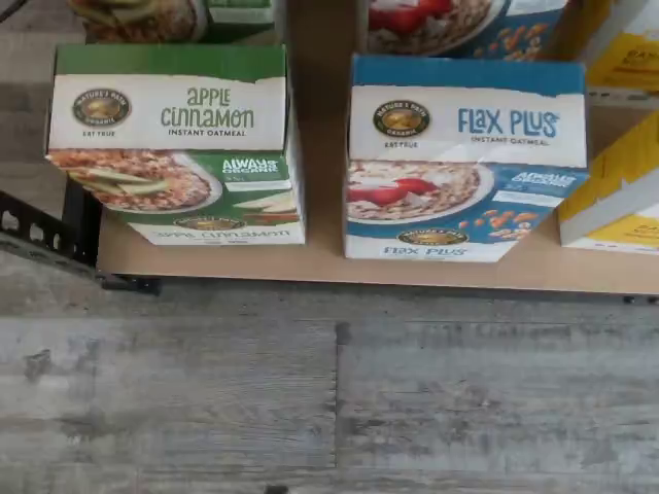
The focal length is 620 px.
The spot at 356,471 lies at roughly 564 millimeters from the camera.
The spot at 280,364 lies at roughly 582 millimeters from the camera.
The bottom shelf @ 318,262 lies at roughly 517 millimeters from the camera.
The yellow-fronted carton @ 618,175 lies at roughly 416 millimeters from the camera.
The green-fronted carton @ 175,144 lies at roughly 322 millimeters from the camera.
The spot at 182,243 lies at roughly 501 millimeters from the camera.
